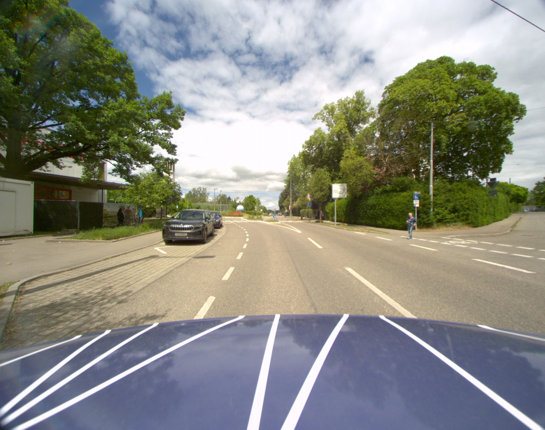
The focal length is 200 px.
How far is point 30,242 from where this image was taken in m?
10.1

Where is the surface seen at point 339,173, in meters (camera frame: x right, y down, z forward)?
(11.82, -7.32, 35.09)

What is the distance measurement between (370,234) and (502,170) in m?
14.0

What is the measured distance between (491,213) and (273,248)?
74.9 feet

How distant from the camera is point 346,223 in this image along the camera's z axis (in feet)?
89.0

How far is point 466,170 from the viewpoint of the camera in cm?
1807

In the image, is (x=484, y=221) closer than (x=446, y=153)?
Yes

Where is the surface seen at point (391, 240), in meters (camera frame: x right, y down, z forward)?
(7.03, 1.49, 11.76)

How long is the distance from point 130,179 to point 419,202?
21.5 meters

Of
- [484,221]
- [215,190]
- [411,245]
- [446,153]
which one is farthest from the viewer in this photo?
[215,190]

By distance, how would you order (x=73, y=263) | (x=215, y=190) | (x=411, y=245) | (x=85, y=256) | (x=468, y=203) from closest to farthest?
1. (x=73, y=263)
2. (x=85, y=256)
3. (x=411, y=245)
4. (x=468, y=203)
5. (x=215, y=190)

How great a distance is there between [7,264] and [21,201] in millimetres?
7078

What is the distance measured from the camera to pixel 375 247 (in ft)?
29.9

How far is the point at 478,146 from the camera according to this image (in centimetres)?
1849

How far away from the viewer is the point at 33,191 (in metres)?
11.2

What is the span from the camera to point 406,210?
51.2ft

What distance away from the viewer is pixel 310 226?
862 inches

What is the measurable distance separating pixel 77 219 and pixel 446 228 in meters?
25.7

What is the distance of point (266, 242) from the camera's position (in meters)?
10.8

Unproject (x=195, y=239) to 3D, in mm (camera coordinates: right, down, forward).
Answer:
(-3429, 1082, 9164)

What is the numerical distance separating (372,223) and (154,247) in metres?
19.2

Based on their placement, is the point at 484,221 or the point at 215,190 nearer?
the point at 484,221

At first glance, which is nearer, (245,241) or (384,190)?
(245,241)
